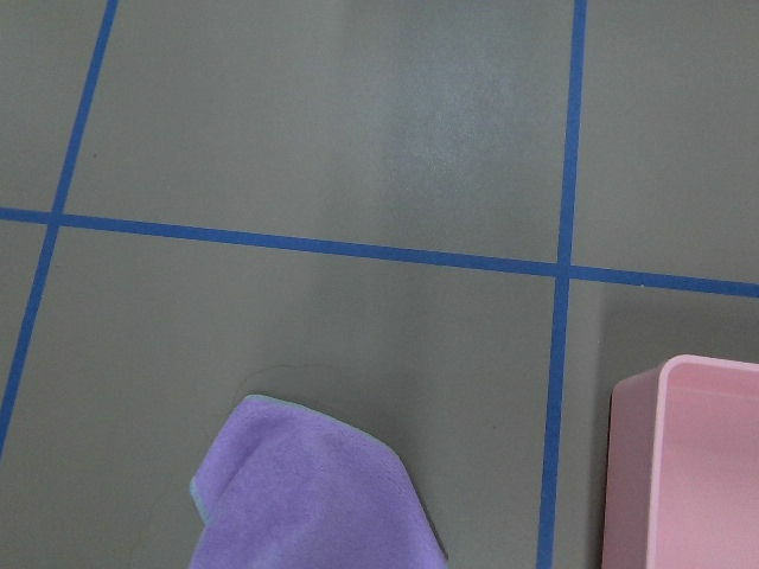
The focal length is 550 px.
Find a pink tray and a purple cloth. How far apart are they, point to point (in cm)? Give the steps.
Pink tray: pixel (683, 435), depth ≈ 36.9 cm
Purple cloth: pixel (297, 491), depth ≈ 33.9 cm
Difference across the image ≈ 25.7 cm
Depth difference = 36.9 − 33.9 = 3.0 cm
Distance = √(difference across the image² + depth difference²) = √(25.7² + 3.0²) = 25.9 cm
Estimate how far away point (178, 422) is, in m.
0.399
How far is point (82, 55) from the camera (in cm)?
46.8
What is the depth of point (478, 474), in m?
0.377
